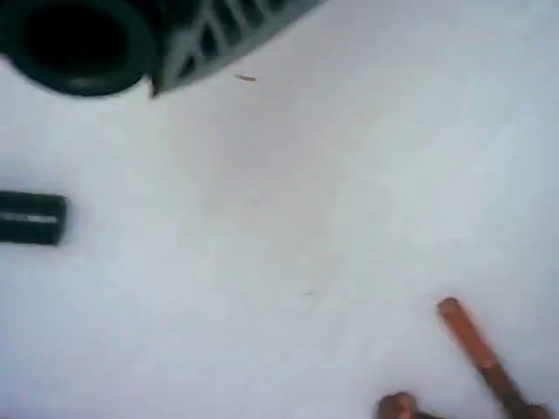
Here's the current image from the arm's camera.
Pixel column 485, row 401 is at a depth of 250 mm.
